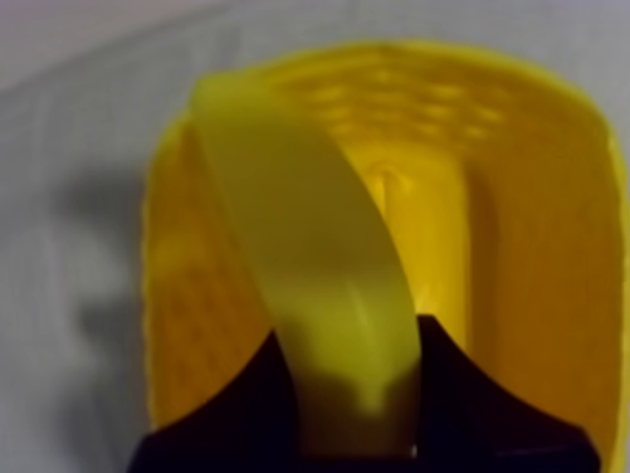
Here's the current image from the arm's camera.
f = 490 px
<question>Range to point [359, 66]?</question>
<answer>Close to 18.3 cm.</answer>
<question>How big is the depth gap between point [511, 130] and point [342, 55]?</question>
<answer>Around 3.1 cm deeper.</answer>
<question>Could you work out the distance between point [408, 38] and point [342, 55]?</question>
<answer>That's roughly 14.0 cm.</answer>
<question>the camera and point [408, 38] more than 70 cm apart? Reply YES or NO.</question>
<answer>NO</answer>
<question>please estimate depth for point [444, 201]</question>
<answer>I'd say 26.5 cm.</answer>
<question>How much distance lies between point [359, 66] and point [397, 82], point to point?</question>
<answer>I get 2.4 cm.</answer>
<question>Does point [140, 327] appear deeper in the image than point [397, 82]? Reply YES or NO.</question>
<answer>YES</answer>
